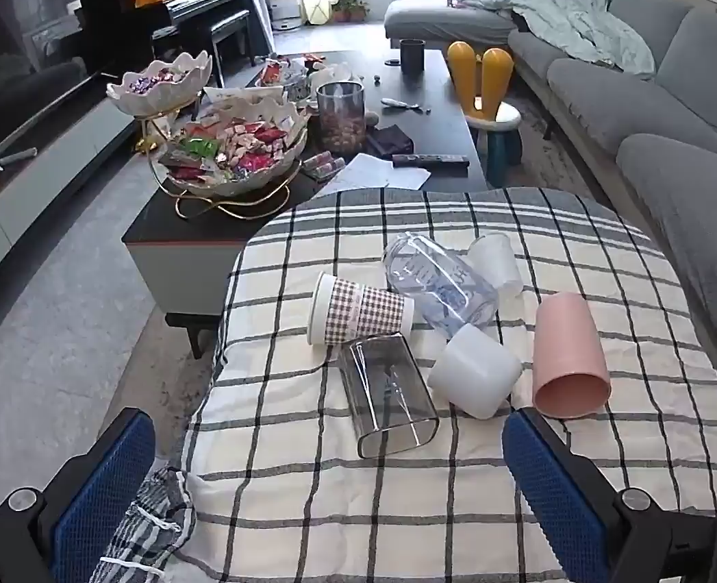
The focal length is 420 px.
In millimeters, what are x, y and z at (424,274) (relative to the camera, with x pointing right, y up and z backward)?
(64, 16, -403)

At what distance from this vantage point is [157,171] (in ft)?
5.655

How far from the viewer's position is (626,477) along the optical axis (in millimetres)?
299

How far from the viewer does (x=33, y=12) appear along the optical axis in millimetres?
1223

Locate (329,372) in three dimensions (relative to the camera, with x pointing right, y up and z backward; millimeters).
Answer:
(-28, -77, -395)

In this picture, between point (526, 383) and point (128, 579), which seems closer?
point (128, 579)

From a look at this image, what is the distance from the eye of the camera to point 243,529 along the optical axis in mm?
293

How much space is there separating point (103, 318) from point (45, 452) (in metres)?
0.461

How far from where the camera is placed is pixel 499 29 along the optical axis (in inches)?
77.13

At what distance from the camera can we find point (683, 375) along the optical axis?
1.184 feet

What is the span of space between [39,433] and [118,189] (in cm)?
121.2

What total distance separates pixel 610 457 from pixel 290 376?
1.043 ft

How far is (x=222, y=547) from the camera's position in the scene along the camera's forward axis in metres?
0.281

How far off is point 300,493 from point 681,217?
0.960 m

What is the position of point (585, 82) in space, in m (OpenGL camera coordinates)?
(0.842, 0.756, -1.238)

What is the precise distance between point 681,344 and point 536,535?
0.965 ft

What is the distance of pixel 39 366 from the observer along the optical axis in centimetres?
99.0

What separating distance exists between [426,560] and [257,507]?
0.144 metres

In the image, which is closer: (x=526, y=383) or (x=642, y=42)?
(x=526, y=383)

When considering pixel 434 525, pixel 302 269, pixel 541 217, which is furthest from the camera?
pixel 541 217

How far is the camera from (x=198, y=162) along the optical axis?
68.4cm

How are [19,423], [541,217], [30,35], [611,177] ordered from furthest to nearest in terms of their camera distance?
1. [30,35]
2. [611,177]
3. [19,423]
4. [541,217]

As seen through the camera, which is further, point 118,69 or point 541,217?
point 118,69
